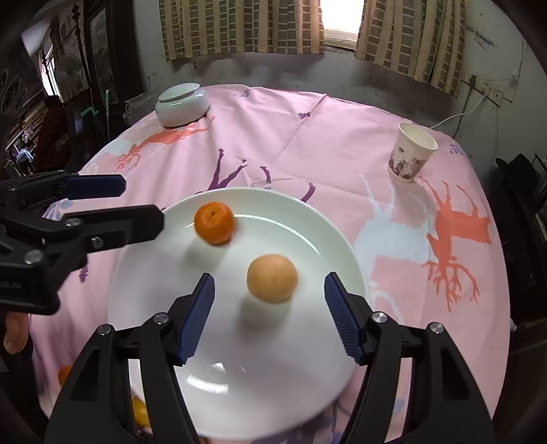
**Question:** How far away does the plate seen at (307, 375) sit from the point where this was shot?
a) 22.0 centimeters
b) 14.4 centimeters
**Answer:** b)

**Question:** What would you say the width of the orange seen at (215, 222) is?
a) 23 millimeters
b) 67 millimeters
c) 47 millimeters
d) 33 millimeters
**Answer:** c)

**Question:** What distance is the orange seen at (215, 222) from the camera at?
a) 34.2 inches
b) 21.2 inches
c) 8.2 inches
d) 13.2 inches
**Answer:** c)

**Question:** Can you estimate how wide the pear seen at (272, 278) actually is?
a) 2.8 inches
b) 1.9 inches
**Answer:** b)

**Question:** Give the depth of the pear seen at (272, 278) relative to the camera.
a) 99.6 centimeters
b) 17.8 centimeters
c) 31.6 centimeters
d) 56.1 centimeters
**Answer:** b)

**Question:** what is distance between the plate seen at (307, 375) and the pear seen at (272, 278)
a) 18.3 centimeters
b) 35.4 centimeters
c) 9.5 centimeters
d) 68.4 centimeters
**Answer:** c)

